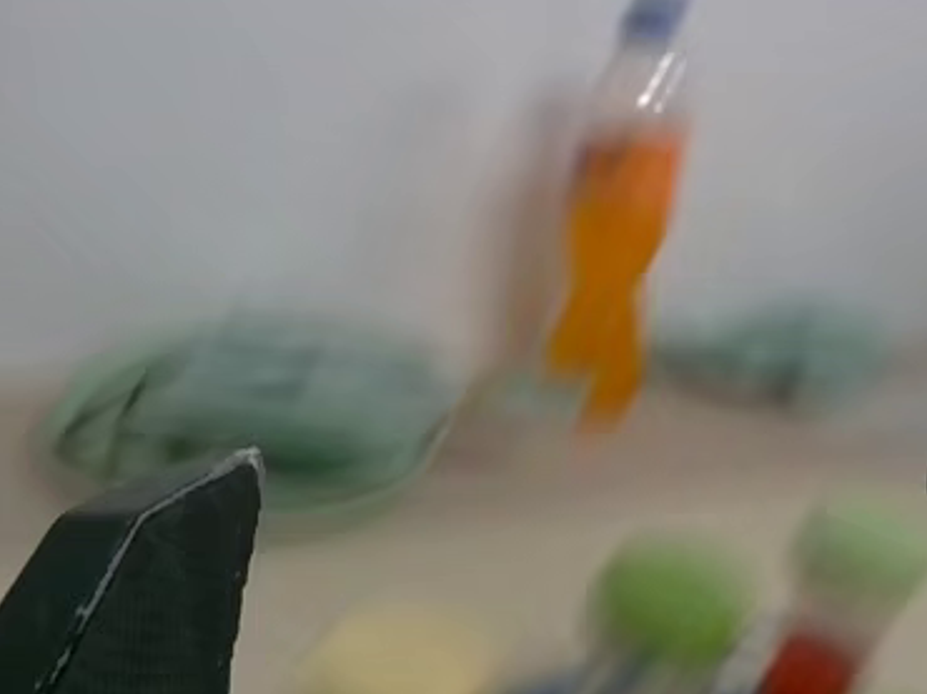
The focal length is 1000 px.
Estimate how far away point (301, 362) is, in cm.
52.3
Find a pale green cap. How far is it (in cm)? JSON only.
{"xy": [860, 549], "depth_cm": 25.9}
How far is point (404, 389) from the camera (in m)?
0.509
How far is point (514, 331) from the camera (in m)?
0.681
